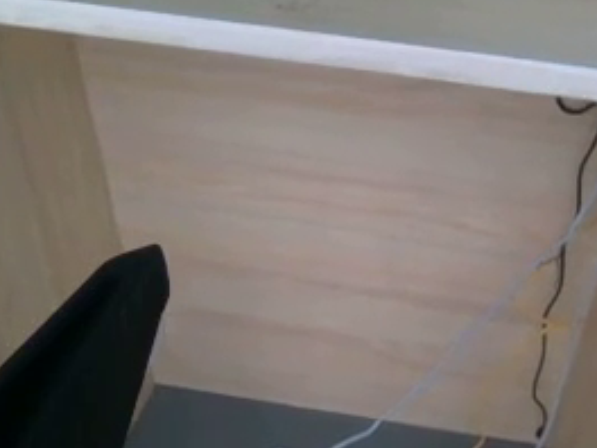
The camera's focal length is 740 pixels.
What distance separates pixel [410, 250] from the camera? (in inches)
Pixel [410, 250] sits about 41.1 inches away.

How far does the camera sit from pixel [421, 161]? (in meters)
Approximately 0.955 meters.

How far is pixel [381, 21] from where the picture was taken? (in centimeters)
Close to 41.6 centimeters.

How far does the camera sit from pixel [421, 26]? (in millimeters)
414 millimeters from the camera.

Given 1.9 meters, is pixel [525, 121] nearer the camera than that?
Yes

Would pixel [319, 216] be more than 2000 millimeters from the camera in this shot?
No

